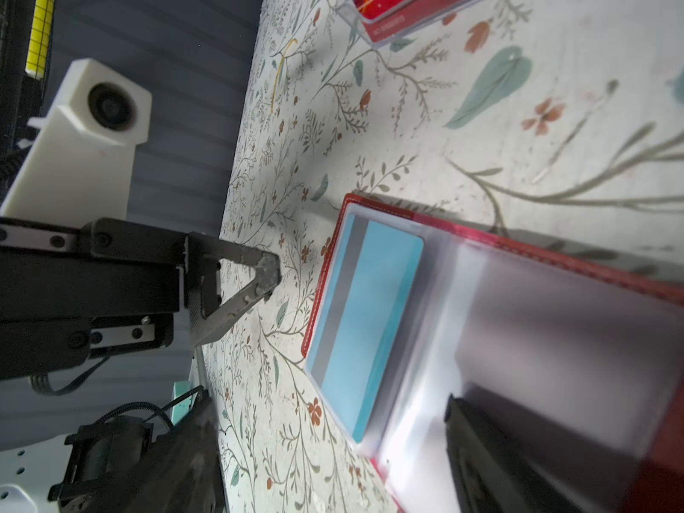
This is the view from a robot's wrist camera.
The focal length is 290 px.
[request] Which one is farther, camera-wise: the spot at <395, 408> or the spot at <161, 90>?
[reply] spot at <161, 90>
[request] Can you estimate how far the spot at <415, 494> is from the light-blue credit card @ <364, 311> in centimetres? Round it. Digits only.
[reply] 6
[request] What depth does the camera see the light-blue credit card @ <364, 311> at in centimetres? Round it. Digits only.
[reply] 13
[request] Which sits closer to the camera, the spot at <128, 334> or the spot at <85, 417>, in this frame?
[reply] spot at <128, 334>
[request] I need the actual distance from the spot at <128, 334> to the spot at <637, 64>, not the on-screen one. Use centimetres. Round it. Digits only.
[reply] 23
